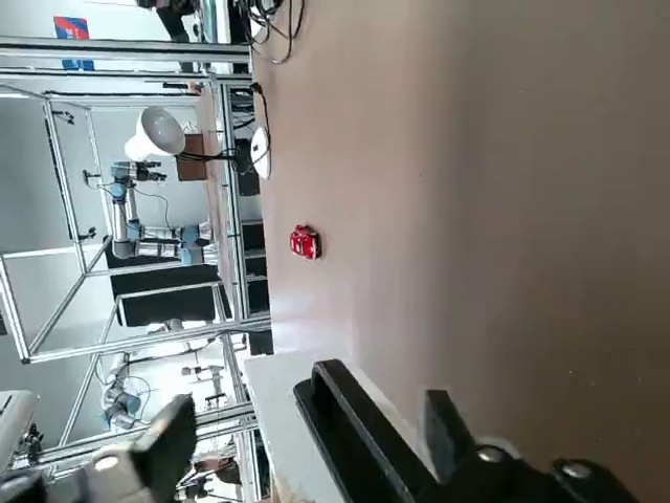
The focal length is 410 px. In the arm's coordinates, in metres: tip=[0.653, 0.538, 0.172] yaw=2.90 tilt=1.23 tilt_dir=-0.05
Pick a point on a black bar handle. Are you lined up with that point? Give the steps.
Black bar handle: pixel (362, 430)
Where the gripper would land if lowered straight down: (631, 322)
Offset right in the image ≈ -0.005 m
Offset up in the image ≈ -0.028 m
Image right, in the arm's axes = (cos(yaw), sin(yaw)) = (cos(2.90), sin(2.90)) = (-0.971, 0.239)
Image up, in the arm's axes = (-sin(yaw), cos(yaw)) = (-0.239, -0.971)
Move = offset right × image right + offset up × image up = -0.005 × (-0.971, 0.239) + (-0.028) × (-0.239, -0.971) = (0.012, 0.026) m
New position = tip + move = (0.653, 0.538) + (0.012, 0.026) = (0.665, 0.564) m
Length of the move = √(0.012² + 0.026²) = 0.029 m
Lined up (within 0.02 m)? 0.029 ≥ 0.02, so no
